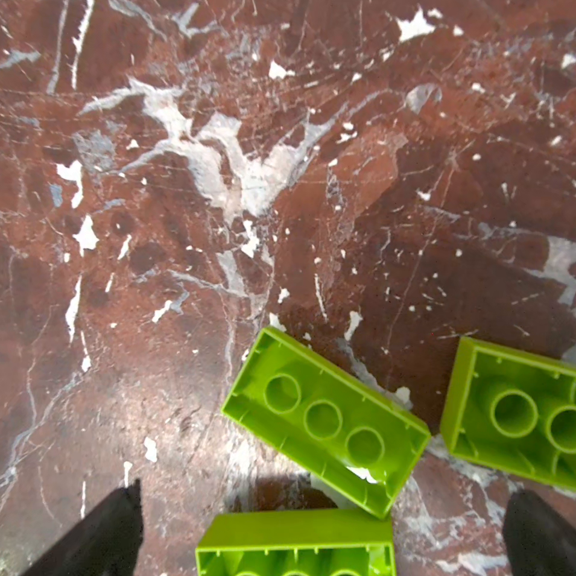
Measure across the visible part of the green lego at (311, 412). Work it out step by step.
Actual span ≈ 6.5 cm
Endpoints: (242, 368), (409, 475)
Span in pixels = √((409 − 242)² + (475 − 368)²) = 198 px
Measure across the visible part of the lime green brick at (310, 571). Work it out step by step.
Actual span ≈ 6.6 cm
Endpoints: (198, 571), (395, 571)
Span in pixels = 395 − 198 = 197 px
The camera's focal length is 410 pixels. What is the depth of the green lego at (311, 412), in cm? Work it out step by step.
Distance = focal length × actual span ÷ span in pixels = 410 × 6.5 ÷ 198 = 13.5 cm
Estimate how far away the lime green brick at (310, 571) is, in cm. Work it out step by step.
Distance = focal length × actual span ÷ span in pixels = 410 × 6.6 ÷ 197 = 13.7 cm
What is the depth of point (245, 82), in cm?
15.0
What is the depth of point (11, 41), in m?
0.162
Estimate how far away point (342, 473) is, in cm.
14.1
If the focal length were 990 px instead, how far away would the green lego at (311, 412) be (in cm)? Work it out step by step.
Distance = focal length × actual span ÷ span in pixels = 990 × 6.5 ÷ 198 = 32.5 cm
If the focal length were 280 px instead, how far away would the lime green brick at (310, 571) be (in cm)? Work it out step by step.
Distance = focal length × actual span ÷ span in pixels = 280 × 6.6 ÷ 197 = 9.4 cm
